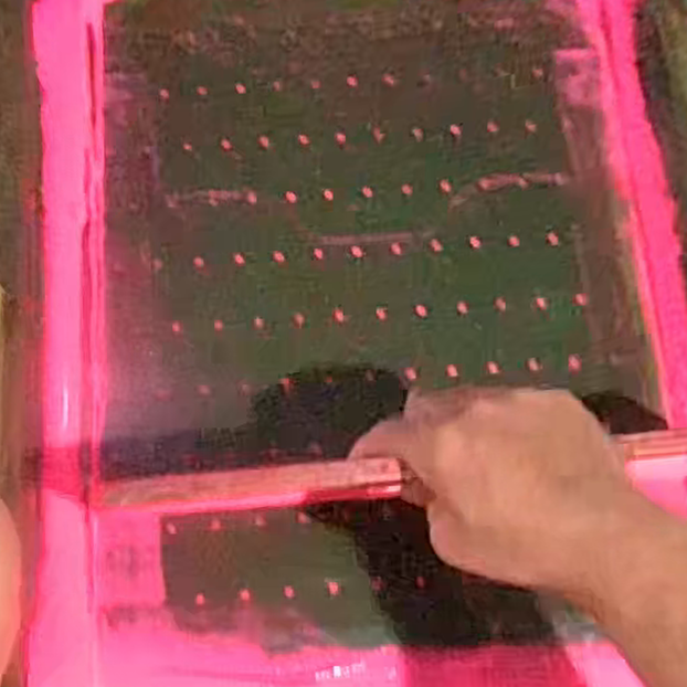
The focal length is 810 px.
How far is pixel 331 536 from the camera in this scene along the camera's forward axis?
21.13 inches

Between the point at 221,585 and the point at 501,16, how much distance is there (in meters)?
0.51

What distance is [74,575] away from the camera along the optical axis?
487 mm

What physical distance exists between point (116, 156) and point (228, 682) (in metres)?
0.39

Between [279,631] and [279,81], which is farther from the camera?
[279,81]

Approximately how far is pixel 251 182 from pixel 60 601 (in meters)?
0.34

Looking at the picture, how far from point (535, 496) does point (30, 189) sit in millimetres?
407

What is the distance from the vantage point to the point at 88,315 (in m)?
0.56

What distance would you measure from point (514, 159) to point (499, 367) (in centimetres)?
17.3

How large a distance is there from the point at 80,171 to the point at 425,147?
0.26 metres

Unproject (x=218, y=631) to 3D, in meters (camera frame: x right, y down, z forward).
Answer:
(-0.080, 0.185, 0.499)

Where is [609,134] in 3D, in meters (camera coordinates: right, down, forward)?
(0.192, -0.153, 0.714)

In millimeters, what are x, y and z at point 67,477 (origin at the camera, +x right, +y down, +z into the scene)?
(-183, 88, 511)

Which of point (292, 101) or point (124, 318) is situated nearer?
point (124, 318)

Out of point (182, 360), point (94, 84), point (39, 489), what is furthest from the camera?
point (94, 84)

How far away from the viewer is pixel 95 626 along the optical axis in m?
0.48

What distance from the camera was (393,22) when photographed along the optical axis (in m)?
0.72

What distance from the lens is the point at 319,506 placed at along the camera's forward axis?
1.766 feet

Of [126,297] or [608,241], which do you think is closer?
[126,297]

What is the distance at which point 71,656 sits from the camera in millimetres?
465

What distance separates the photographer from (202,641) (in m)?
0.49

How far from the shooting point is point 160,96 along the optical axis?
648 millimetres

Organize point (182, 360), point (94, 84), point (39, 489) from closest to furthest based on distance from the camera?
point (39, 489) → point (182, 360) → point (94, 84)
